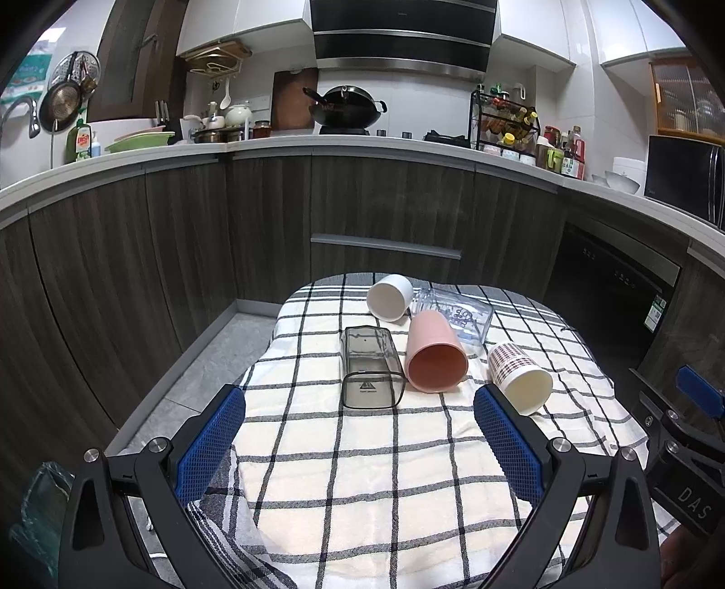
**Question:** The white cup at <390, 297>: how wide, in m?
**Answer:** Around 0.08m across.

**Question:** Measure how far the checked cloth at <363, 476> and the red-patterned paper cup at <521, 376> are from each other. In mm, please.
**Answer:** Around 197mm.

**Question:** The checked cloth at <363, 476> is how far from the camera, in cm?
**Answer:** Maybe 22cm.

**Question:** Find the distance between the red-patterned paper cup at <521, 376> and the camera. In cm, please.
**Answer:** Roughly 26cm.

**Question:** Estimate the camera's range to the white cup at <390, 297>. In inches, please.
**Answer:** The white cup at <390, 297> sits about 17in away.

